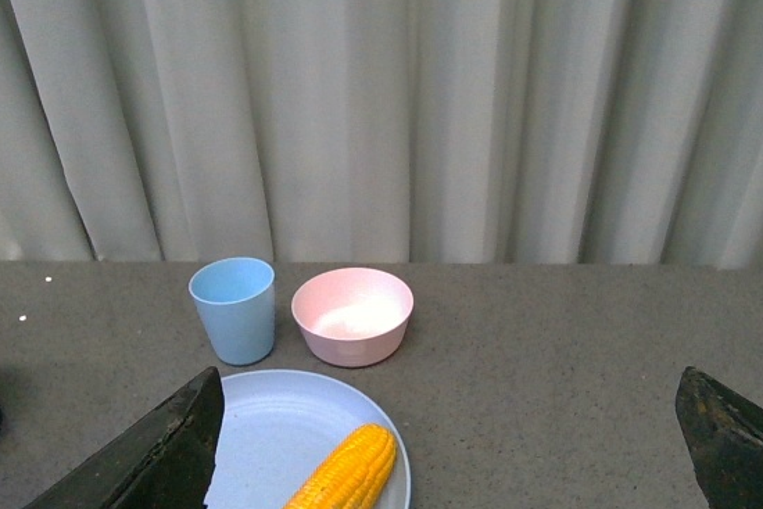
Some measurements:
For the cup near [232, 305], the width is 2.7 inches.
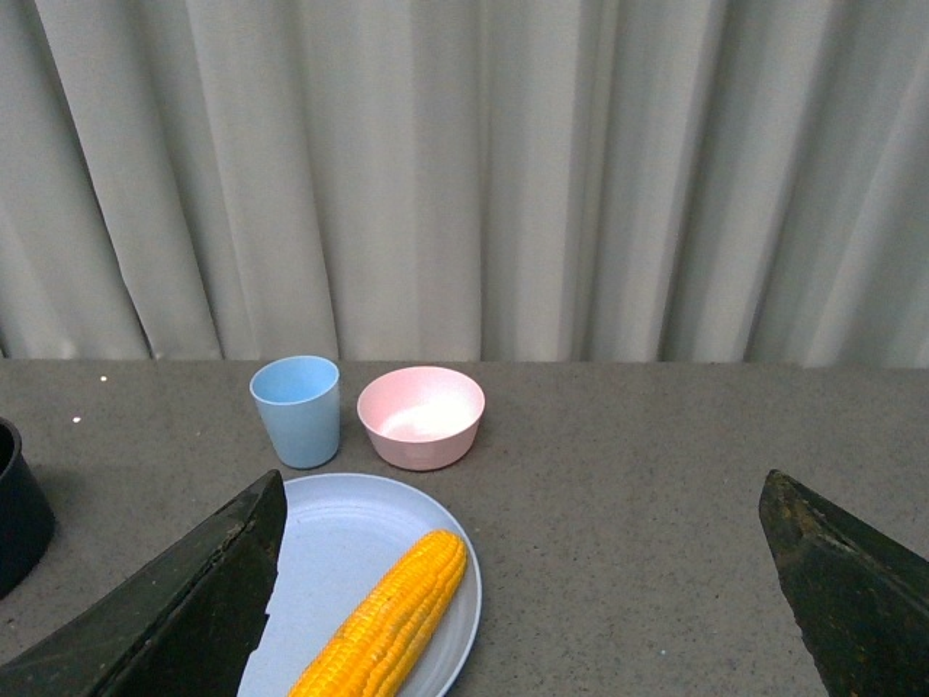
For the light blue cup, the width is 2.7 inches.
